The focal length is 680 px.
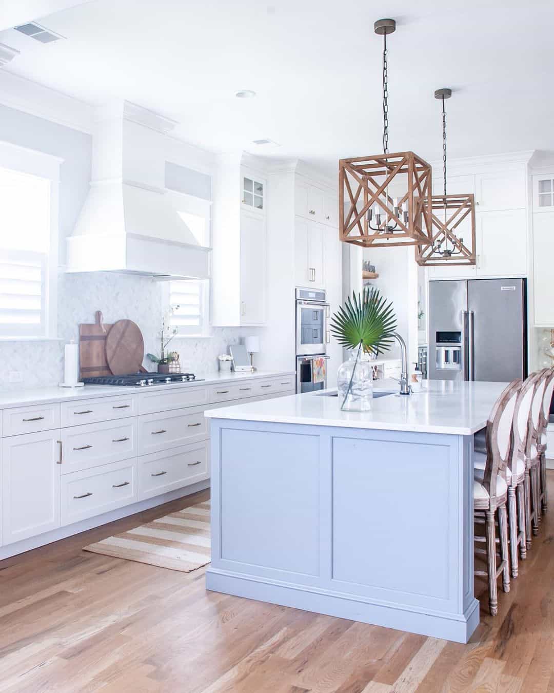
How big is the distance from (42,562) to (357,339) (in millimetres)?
2360

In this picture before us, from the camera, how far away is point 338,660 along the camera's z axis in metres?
2.58

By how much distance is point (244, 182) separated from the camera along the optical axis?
6301 millimetres

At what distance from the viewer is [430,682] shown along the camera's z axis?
95.1 inches

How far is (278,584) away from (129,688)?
3.07 ft

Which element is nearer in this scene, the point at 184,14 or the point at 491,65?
the point at 184,14

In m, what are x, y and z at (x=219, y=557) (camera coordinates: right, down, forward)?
(-0.28, 1.03, 3.31)

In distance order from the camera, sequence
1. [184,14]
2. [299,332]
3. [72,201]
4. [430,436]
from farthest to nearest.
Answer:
[299,332]
[72,201]
[184,14]
[430,436]

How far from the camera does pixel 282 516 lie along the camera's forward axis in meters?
3.14

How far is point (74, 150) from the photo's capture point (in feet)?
15.8

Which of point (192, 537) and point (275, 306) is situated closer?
point (192, 537)

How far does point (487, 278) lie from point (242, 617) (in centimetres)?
467

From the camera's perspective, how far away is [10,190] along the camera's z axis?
4406 mm

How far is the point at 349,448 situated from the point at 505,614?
101 centimetres

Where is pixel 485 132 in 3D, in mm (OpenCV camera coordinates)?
(1752, -1799, 5703)

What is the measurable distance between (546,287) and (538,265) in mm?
233

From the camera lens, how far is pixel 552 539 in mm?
4145

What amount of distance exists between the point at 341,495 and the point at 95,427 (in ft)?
6.21

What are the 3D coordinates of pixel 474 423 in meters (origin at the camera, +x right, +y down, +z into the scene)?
(0.83, 0.32, 2.86)

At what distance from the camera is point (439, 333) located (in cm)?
677

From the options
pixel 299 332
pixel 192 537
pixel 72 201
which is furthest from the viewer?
pixel 299 332

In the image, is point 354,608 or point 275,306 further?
point 275,306

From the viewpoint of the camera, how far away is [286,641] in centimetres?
275
